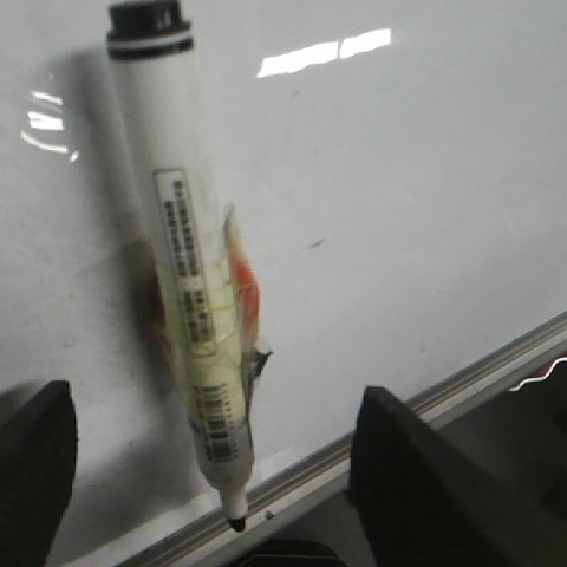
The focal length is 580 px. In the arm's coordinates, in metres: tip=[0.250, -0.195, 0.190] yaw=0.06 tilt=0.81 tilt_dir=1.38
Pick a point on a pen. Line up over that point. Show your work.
Pen: at (178, 236)
Going straight down, the gripper lands at: (159, 453)
Gap right in the image ≈ -0.012 m (as if seen from straight overhead; perspective puts the point's pixel right of the landing spot)
Gap up in the image ≈ 0.035 m
Image right, in the arm's axes = (cos(yaw), sin(yaw)) = (cos(0.06), sin(0.06)) = (0.998, 0.060)
Image up, in the arm's axes = (-sin(yaw), cos(yaw)) = (-0.060, 0.998)
Move = gap right × image right + gap up × image up = -0.012 × (0.998, 0.060) + 0.035 × (-0.060, 0.998) = (-0.014, 0.034) m
New position = tip + move = (0.250, -0.195) + (-0.014, 0.034) = (0.236, -0.161) m
Distance to move = √((-0.014)² + 0.034²) = 0.037 m
Lined up before the move (within 0.02 m)? 0.037 ≥ 0.02, so no
